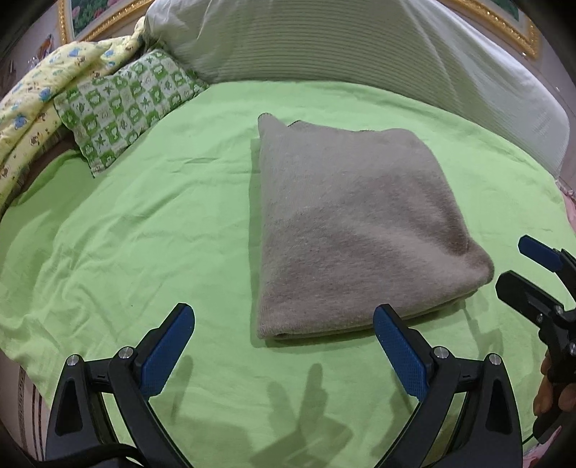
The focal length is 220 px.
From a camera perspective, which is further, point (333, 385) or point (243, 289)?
point (243, 289)

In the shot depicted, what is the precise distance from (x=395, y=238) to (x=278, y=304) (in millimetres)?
107

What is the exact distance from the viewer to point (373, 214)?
0.173 m

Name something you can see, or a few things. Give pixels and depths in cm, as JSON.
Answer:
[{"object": "folded grey-brown knitted garment", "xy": [353, 230], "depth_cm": 16.7}, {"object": "green checked pillow", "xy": [126, 104], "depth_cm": 35.2}, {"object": "green bed sheet", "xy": [151, 223], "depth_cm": 25.7}]

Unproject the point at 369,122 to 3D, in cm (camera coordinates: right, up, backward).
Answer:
(14.7, 20.4, -33.0)

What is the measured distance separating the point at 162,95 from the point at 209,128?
208 mm

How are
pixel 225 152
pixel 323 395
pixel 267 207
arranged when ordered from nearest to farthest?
1. pixel 323 395
2. pixel 267 207
3. pixel 225 152

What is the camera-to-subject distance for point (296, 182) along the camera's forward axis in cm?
19.0

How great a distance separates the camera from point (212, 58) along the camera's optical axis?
1.428 ft

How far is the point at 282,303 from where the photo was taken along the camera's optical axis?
0.166 metres

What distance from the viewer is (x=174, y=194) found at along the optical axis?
287 millimetres

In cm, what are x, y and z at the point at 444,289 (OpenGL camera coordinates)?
(12.9, -4.1, -14.3)

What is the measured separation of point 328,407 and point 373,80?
583 mm

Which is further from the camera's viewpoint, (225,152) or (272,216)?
(225,152)

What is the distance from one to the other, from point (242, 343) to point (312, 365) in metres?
0.063

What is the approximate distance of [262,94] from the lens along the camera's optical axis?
1.443ft

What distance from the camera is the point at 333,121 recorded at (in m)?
0.345

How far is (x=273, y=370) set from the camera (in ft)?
0.523
